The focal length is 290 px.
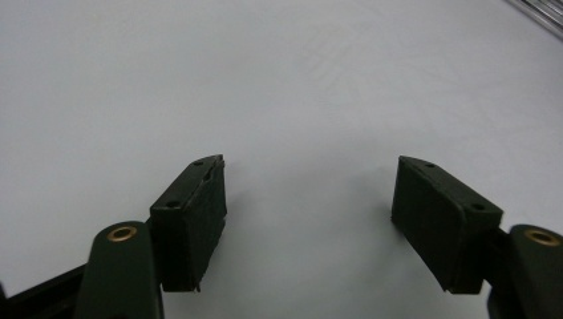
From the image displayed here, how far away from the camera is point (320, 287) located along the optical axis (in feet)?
0.317

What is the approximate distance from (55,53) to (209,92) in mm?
93

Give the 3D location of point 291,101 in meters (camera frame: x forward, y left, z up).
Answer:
(0.137, -0.005, 0.028)

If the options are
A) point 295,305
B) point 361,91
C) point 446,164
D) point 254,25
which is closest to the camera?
point 295,305

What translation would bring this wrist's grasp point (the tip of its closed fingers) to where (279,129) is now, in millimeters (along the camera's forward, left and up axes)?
(16, 11, 21)

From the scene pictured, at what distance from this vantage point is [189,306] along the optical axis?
94mm

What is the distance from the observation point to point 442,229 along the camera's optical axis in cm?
6.6

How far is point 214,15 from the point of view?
172 mm

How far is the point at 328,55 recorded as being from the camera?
15.3 centimetres

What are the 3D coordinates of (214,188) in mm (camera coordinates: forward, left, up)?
(86, 20, -8)

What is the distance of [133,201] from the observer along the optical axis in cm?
11.3

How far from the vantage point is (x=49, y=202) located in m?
0.113

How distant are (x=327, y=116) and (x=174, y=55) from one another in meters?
0.089

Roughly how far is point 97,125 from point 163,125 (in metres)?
0.031

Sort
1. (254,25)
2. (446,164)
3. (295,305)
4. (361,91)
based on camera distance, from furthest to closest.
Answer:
1. (254,25)
2. (361,91)
3. (446,164)
4. (295,305)

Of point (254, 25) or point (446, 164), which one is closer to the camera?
point (446, 164)

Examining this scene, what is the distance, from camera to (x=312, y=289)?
96 mm

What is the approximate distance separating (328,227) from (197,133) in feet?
0.229

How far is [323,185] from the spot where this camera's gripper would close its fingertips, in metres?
0.008

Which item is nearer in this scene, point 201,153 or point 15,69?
point 201,153

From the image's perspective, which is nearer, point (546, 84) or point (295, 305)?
point (295, 305)

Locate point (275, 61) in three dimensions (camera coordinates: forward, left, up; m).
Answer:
(0.151, 0.003, 0.051)

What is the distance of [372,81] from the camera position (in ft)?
0.469

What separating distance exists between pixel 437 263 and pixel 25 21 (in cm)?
24.0

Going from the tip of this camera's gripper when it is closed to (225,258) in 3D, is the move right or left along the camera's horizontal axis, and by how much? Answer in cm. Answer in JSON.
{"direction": "left", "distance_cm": 3.0}

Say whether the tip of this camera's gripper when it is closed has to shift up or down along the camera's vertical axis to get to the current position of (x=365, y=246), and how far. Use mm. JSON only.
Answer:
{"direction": "down", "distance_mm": 24}

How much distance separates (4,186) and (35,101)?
4.6cm
